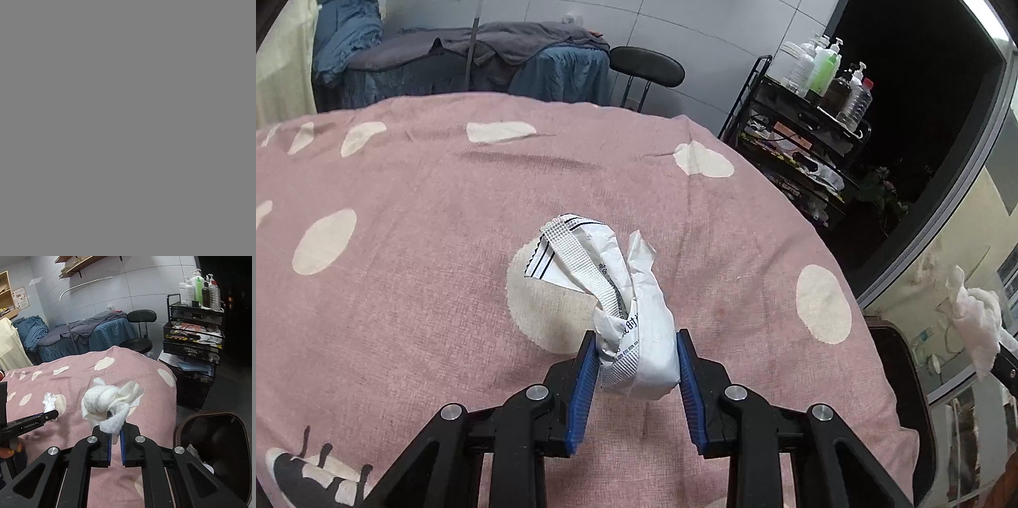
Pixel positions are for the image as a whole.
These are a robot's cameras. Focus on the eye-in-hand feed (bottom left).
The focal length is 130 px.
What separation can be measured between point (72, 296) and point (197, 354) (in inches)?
75.85

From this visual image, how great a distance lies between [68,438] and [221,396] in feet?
4.448

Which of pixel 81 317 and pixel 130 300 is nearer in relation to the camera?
pixel 130 300

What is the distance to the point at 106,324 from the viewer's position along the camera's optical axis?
0.984 meters

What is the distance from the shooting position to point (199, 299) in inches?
21.94

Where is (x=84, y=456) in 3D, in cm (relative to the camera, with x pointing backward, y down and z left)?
(-6.0, 4.2, 2.3)

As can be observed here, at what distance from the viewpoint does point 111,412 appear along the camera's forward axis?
0.117 meters

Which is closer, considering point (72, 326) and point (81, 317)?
point (72, 326)

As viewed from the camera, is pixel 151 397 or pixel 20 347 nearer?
pixel 151 397

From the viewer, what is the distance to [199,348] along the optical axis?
53.4 cm

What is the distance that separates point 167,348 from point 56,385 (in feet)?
1.808

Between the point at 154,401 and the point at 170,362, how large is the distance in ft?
1.637

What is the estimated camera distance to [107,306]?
1363mm

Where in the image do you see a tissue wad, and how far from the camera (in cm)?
(104,401), 11.8 cm

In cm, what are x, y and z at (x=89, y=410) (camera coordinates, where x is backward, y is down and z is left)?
(-12.6, 3.0, 3.8)

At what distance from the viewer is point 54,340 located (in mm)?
1165

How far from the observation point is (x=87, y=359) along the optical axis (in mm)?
434

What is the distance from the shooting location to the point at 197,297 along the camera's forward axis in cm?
56.5

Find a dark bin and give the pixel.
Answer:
(215, 448)
